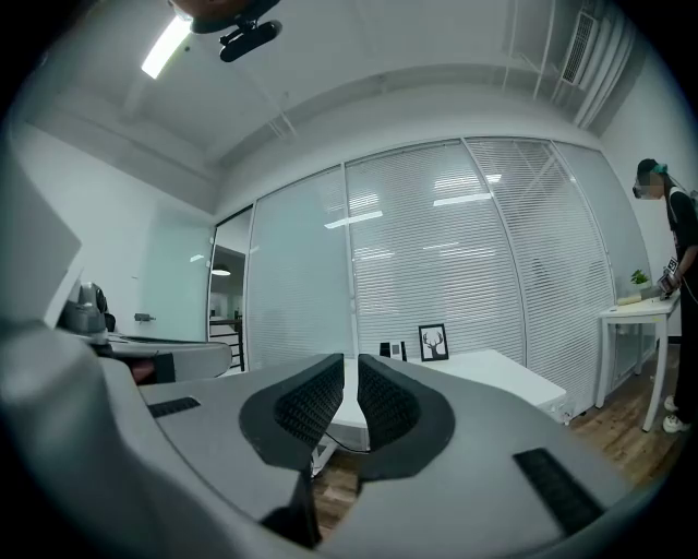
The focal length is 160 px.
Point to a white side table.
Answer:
[633, 316]

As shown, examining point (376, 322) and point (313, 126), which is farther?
point (313, 126)

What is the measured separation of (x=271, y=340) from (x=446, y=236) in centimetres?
158.1

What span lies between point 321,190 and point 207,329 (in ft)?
7.292

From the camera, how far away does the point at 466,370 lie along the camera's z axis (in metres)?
0.610

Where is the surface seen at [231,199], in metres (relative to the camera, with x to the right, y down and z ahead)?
(-1.713, -1.119, 1.973)

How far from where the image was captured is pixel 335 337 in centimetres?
110.5

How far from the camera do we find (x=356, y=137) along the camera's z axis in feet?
4.566

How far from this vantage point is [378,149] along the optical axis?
1243 mm

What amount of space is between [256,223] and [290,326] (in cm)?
119.0

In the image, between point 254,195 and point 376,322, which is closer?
point 376,322

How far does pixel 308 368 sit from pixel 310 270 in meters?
1.222

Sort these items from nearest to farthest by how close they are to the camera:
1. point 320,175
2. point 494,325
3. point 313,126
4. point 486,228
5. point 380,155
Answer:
point 494,325, point 486,228, point 380,155, point 320,175, point 313,126

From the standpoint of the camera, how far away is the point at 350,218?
1241 mm

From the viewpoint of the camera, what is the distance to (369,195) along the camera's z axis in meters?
1.225

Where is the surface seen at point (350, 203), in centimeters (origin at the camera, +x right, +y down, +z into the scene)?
(0.9, -58.5, 126.6)

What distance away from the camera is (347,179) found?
132.6 cm

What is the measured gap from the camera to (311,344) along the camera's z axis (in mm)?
1157
